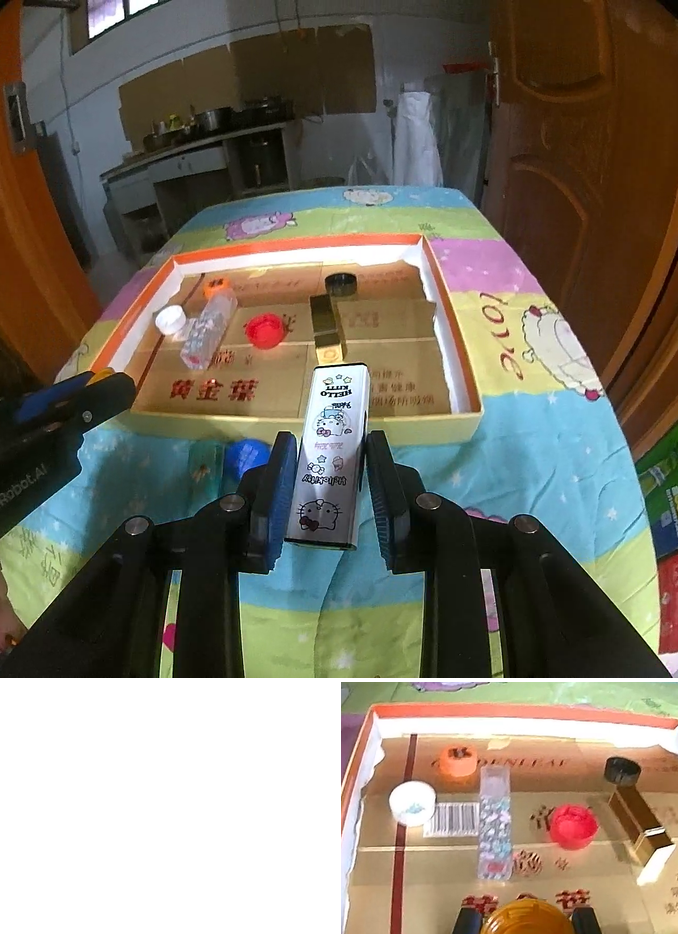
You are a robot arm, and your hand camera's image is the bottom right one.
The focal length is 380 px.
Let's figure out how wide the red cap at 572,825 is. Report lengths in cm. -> 3.5
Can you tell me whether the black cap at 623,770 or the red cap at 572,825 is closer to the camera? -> red cap
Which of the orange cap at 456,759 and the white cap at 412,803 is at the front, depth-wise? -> white cap
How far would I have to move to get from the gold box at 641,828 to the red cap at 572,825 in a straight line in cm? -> 4.7
